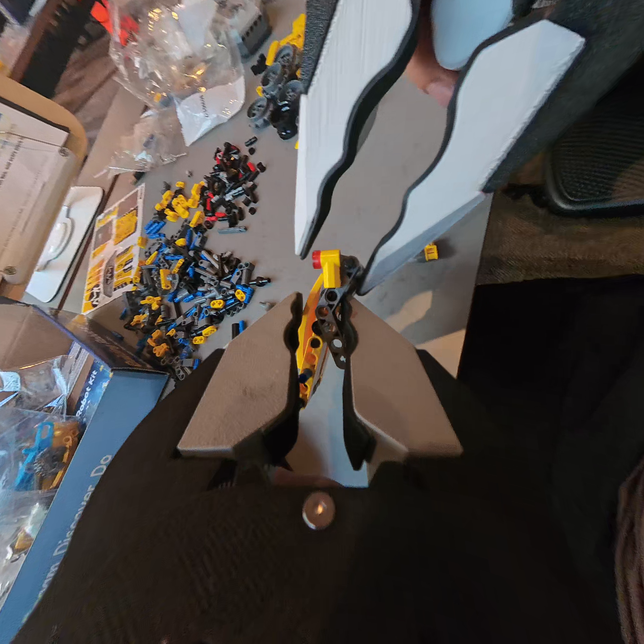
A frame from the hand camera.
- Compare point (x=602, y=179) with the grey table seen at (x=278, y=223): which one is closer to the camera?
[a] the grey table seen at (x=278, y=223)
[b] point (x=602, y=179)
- b
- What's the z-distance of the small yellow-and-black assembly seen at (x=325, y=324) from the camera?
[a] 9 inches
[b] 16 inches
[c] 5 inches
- c
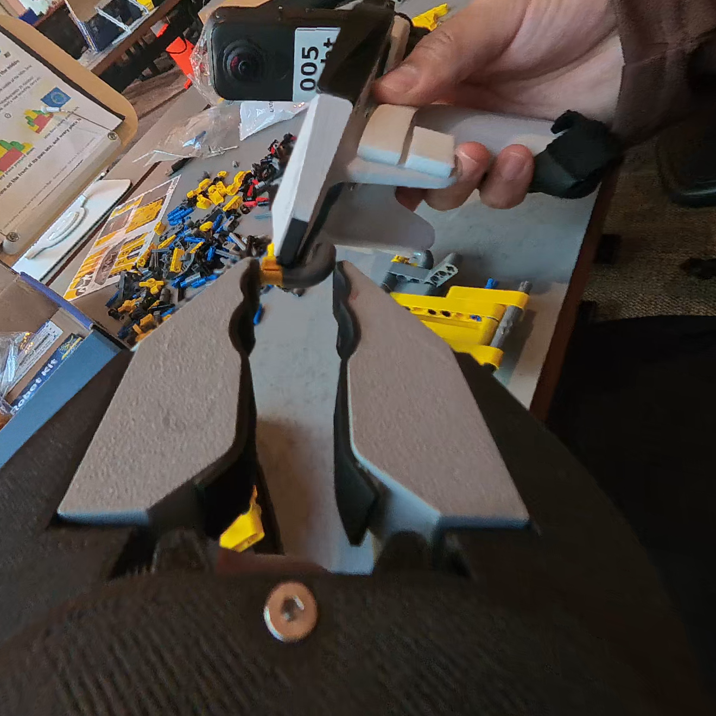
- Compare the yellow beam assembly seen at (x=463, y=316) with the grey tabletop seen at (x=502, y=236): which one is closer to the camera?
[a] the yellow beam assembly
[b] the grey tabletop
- a
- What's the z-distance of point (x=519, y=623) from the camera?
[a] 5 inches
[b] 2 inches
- b
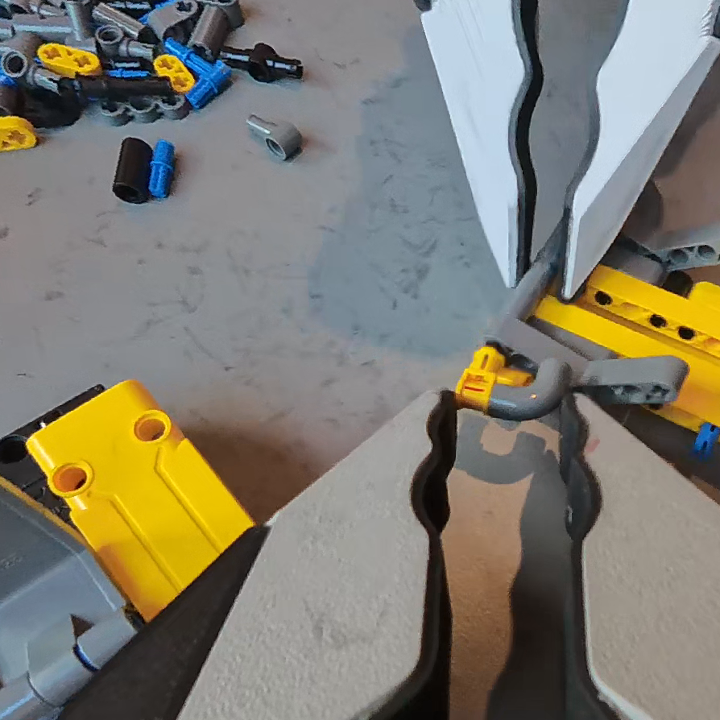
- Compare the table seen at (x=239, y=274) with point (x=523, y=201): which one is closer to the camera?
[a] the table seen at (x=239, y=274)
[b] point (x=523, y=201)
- b
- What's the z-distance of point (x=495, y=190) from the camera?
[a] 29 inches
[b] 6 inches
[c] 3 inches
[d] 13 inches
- b
